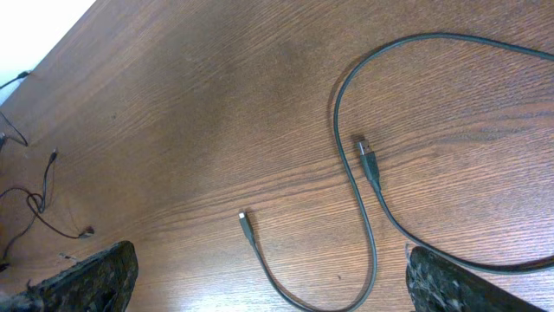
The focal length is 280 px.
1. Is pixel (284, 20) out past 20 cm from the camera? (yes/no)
yes
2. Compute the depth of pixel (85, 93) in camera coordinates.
51.0 cm
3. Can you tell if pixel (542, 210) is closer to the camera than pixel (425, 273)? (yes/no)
no
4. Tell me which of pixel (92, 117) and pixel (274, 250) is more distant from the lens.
pixel (92, 117)
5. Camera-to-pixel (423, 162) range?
25.1 cm
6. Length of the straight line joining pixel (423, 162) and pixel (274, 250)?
18.5 cm
